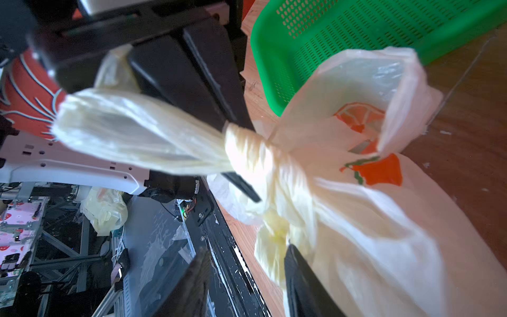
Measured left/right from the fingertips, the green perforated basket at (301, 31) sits 4.5 in right.
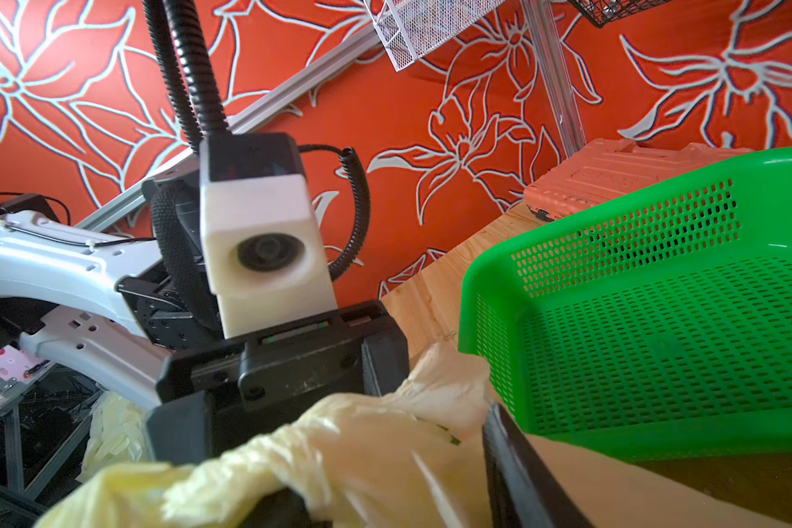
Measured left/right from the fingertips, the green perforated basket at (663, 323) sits 10.6 in right.
